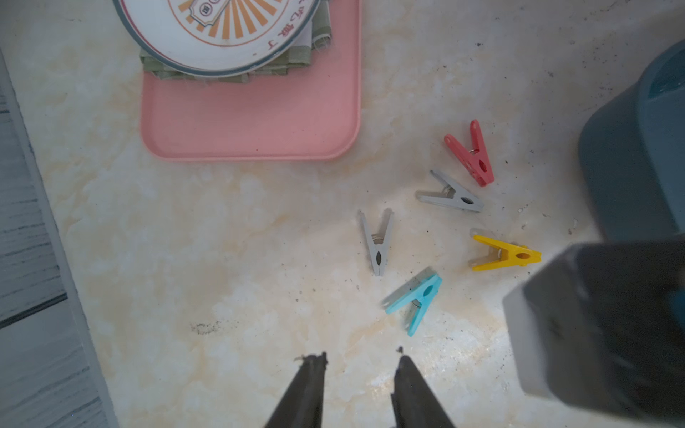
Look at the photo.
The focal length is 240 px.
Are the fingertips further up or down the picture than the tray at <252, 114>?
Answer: down
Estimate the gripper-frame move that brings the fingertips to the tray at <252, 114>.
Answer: 9.7cm to the left; 7.2cm up; 19.7cm forward
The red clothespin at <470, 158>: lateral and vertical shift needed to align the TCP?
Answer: 10.6cm to the right; 4.2cm up
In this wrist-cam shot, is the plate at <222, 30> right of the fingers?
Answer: nope
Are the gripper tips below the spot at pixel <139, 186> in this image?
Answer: yep
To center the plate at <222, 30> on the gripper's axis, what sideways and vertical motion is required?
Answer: 12.1cm to the left; 14.0cm up
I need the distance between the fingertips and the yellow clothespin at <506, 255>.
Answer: 17.7cm
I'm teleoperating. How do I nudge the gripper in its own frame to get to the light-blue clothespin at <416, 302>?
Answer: 6.0cm to the right; 6.7cm down; 10.0cm forward
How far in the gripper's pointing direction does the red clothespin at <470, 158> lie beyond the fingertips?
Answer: 15.1cm
